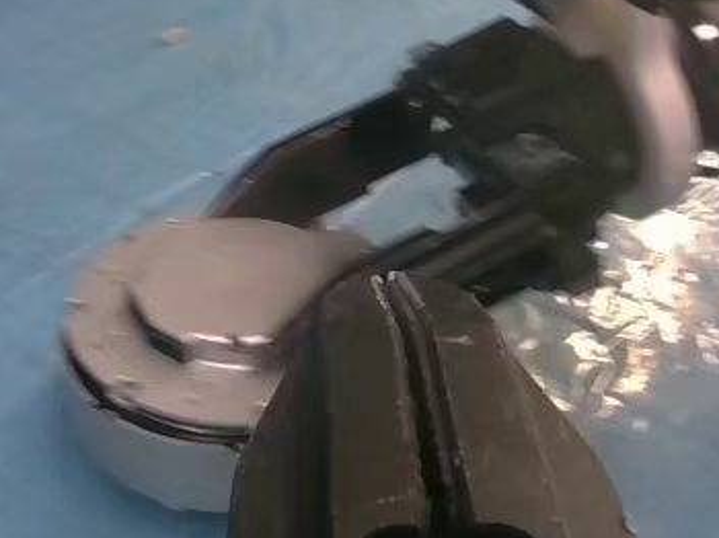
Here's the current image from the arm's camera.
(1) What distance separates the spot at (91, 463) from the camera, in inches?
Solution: 8.4 in.
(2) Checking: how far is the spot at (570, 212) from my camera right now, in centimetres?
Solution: 18.8 cm.
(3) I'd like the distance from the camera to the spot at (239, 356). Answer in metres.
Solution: 0.187 m.
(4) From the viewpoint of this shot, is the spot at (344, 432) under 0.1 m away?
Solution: Yes.
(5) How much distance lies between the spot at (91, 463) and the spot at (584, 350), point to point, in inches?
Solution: 6.1 in.
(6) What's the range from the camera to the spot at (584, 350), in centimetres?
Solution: 26.6 cm.
